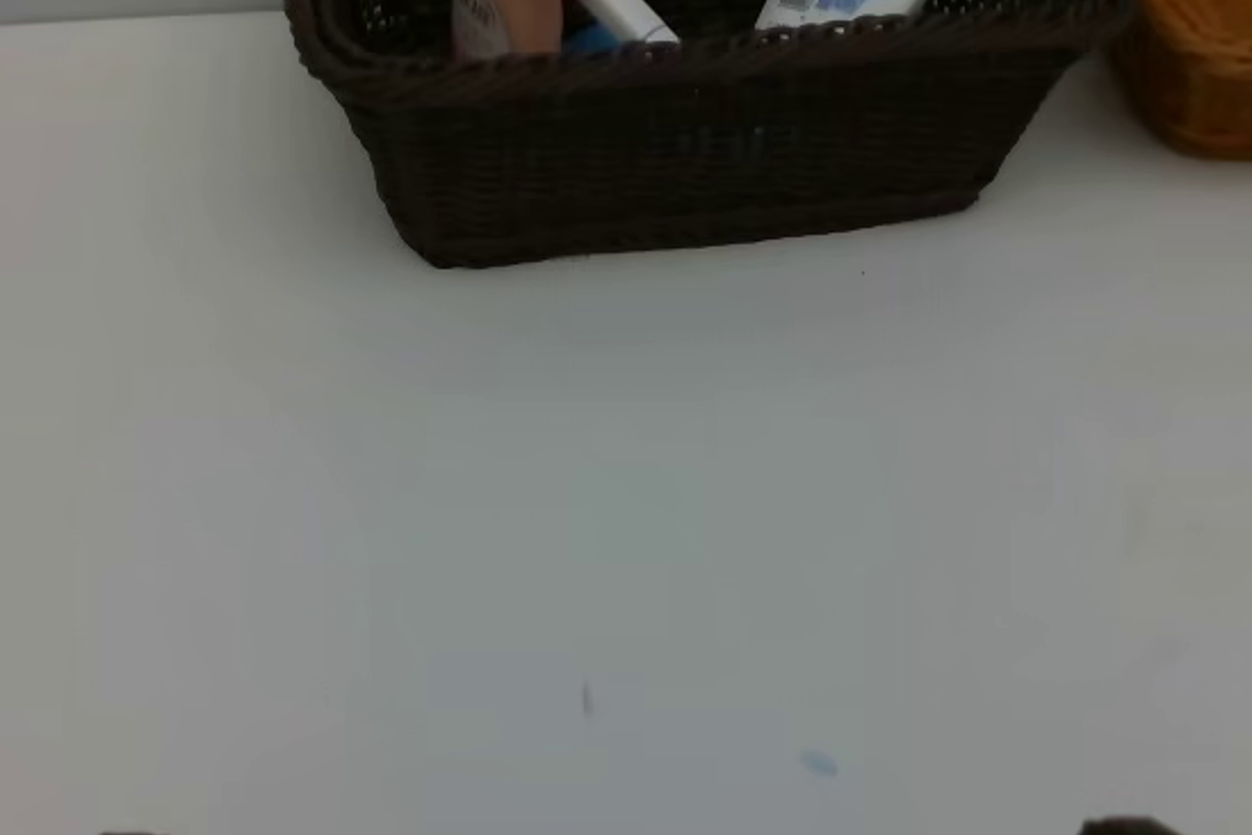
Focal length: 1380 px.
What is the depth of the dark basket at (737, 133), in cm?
47.6
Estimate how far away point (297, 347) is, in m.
0.477
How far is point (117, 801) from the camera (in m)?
0.367
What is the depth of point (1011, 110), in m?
0.479
